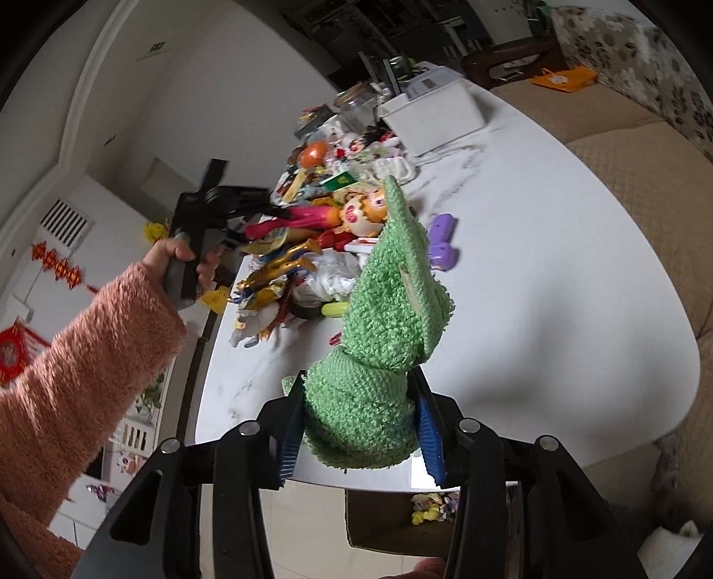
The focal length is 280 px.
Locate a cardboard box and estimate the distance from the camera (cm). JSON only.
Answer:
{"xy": [401, 516], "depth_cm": 67.3}

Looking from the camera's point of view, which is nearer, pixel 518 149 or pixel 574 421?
pixel 574 421

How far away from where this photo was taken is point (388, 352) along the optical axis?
10.0cm

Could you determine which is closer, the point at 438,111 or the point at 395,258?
the point at 395,258

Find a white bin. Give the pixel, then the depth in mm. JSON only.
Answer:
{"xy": [432, 111], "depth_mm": 359}

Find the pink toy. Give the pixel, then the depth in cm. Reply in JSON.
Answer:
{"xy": [308, 218], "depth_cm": 37.6}

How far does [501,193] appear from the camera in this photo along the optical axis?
288mm

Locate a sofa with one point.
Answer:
(624,156)

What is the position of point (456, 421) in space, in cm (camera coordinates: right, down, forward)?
(3.2, 3.7, 8.2)

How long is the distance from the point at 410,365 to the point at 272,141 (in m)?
3.683

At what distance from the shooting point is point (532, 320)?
0.675ft

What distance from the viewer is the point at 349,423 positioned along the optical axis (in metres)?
0.091

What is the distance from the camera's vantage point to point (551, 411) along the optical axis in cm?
16.2

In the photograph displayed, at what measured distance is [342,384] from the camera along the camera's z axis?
9.6 centimetres

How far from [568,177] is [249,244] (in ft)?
1.436

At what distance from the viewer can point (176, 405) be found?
213.9cm

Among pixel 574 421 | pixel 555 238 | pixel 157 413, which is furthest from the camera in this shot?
pixel 157 413

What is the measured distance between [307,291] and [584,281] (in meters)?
0.314

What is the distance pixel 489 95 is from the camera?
0.415 meters

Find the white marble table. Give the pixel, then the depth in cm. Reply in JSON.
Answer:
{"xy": [556, 290], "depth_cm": 20.1}

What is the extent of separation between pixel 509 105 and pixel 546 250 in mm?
374

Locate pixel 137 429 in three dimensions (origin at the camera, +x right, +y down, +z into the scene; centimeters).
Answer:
(-197.5, 107.4, 166.2)

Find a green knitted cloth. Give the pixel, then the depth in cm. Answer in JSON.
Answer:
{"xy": [387, 311], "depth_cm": 10.1}
